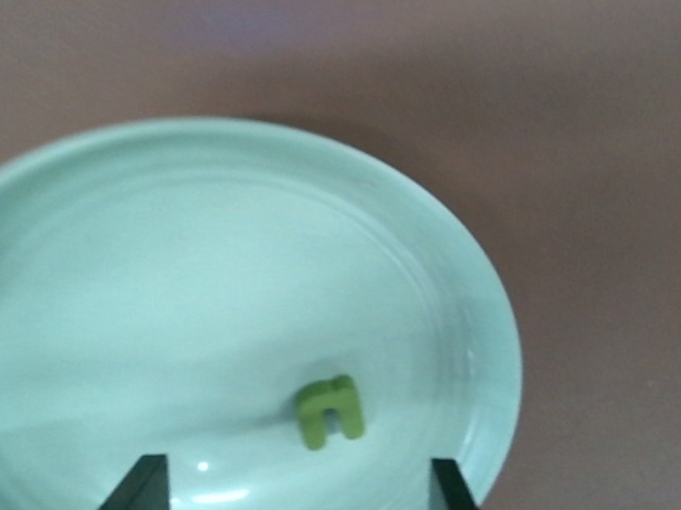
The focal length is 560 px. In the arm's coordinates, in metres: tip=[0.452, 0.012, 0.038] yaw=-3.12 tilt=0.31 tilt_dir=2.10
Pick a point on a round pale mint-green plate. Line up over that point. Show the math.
Round pale mint-green plate: at (136, 291)
Going straight down, the gripper lands at: (291, 409)
Error right in the image ≈ -0.046 m
Error up in the image ≈ 0.049 m
Image right, in the arm's axes = (cos(yaw), sin(yaw)) = (cos(-3.12), sin(-3.12)) = (-1.000, -0.022)
Image up, in the arm's axes = (-sin(yaw), cos(yaw)) = (0.022, -1.000)
Move = error right × image right + error up × image up = -0.046 × (-1.000, -0.022) + 0.049 × (0.022, -1.000) = (0.047, -0.048) m
Goal = tip + move = (0.452, 0.012) + (0.047, -0.048) = (0.499, -0.036) m
Length of the move = √(0.047² + (-0.048)²) = 0.067 m
Lined up already (within 0.02 m)? 0.067 ≥ 0.02, so no
